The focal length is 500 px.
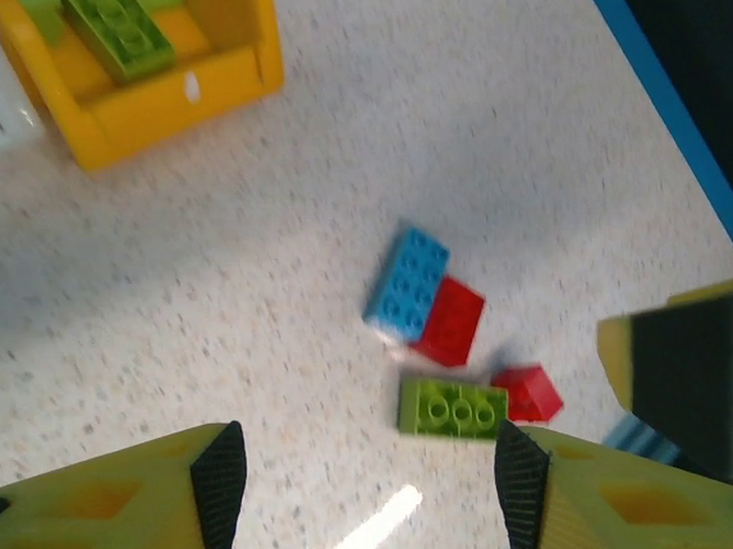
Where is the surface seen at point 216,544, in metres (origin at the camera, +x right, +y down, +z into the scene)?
(-0.024, 0.044, 0.080)

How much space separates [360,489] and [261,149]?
205 millimetres

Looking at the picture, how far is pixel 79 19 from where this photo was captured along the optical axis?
0.824 ft

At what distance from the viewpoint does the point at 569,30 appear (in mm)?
458

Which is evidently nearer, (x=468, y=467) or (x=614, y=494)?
(x=614, y=494)

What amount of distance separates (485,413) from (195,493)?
0.255m

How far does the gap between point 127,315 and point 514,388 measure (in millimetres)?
225

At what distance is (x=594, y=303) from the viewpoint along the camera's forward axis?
15.20 inches

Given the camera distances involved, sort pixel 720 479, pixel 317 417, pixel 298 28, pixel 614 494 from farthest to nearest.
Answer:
pixel 298 28, pixel 317 417, pixel 720 479, pixel 614 494

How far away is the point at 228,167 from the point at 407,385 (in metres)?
0.165

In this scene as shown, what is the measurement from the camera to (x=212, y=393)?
257 mm

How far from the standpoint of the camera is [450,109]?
372 millimetres

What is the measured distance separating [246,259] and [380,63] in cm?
17.8

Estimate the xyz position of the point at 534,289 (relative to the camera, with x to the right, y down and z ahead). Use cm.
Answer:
(12.2, 1.1, 36.4)

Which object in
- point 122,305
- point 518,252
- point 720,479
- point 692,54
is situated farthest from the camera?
point 692,54

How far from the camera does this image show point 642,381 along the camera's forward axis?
0.562 ft

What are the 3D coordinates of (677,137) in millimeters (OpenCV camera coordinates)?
(315, -139, 499)

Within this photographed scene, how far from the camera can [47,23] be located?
0.791ft

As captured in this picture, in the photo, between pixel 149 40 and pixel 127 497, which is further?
pixel 149 40

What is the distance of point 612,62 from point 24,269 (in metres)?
0.508

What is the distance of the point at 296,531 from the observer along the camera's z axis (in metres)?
0.257

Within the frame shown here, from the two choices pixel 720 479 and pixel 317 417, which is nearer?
pixel 720 479

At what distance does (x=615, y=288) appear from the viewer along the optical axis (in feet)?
1.315
